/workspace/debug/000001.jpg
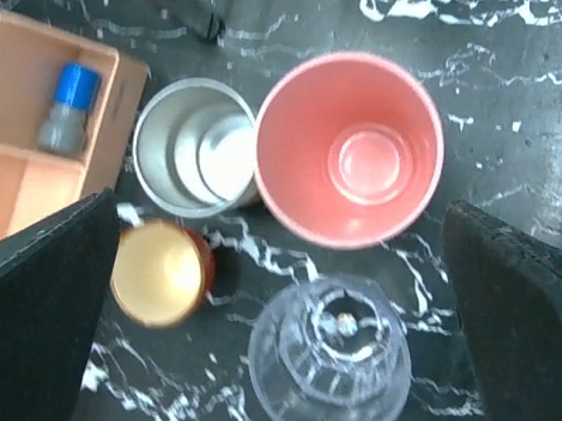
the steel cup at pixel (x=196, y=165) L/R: Left
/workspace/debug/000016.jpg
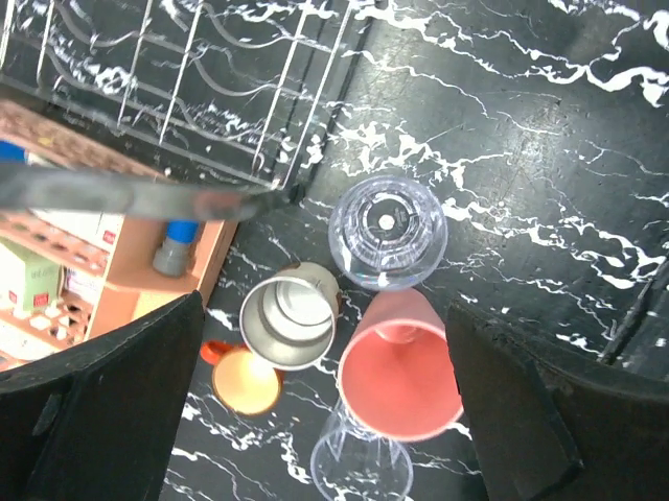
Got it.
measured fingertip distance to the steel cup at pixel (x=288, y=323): 258 millimetres
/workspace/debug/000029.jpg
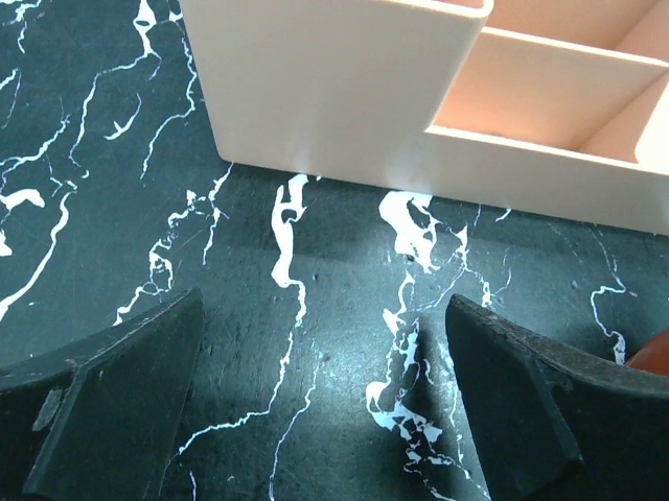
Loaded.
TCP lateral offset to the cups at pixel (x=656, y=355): 113 millimetres right
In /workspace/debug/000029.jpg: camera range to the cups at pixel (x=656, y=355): 136 millimetres
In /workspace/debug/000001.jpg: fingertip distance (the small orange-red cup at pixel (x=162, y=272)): 220 millimetres
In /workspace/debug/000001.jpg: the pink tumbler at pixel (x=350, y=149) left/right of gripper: Right
